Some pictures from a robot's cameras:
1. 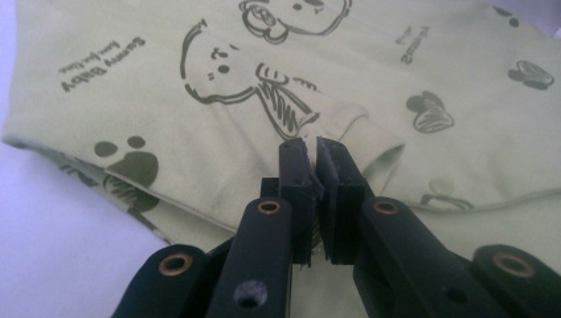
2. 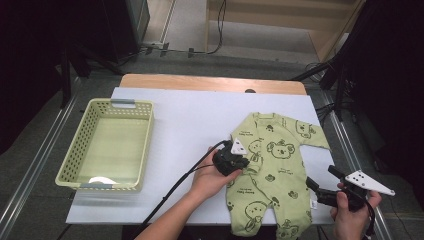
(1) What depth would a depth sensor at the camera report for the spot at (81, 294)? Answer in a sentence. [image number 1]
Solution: It's roughly 10.4cm from the lens.
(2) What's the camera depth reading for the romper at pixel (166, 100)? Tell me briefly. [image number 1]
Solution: Close to 13.9cm.
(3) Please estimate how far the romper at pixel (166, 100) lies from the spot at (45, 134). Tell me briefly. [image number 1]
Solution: Estimated: 5.2cm.
